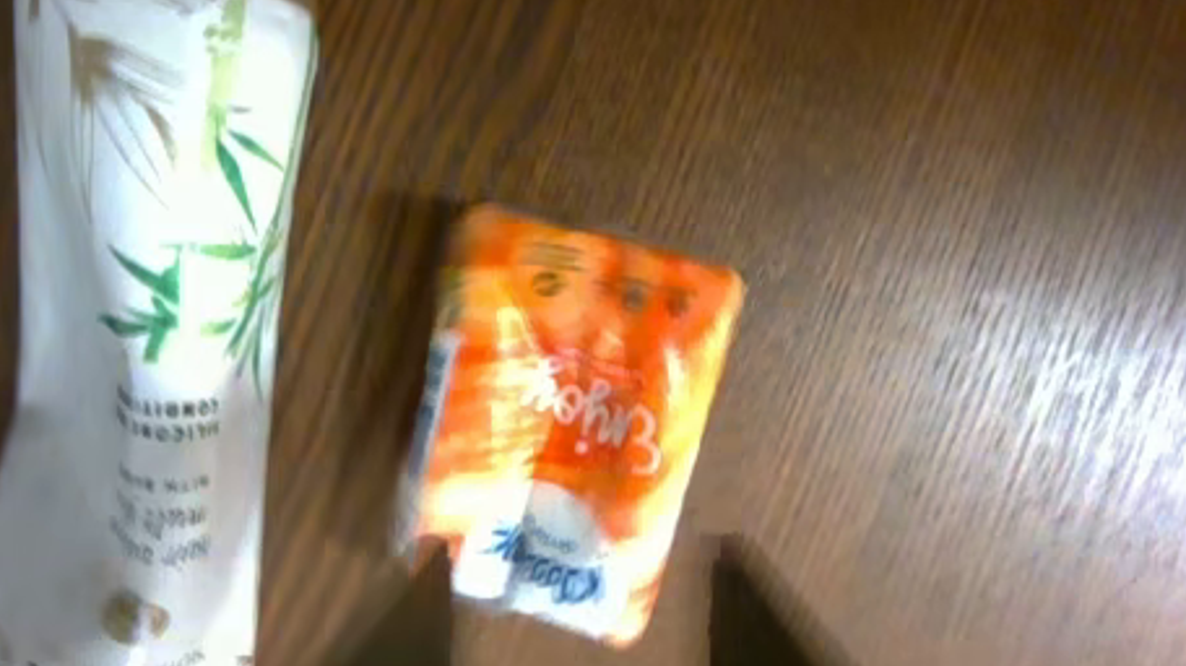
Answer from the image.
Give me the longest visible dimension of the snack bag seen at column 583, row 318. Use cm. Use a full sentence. The estimate for the length of the snack bag seen at column 583, row 318 is 7.2 centimetres.
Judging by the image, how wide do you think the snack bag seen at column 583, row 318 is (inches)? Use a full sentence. The physical width of the snack bag seen at column 583, row 318 comes out to 2.0 inches.
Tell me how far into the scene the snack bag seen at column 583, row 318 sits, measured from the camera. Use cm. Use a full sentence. The estimated depth of the snack bag seen at column 583, row 318 from the camera is 15.8 centimetres.
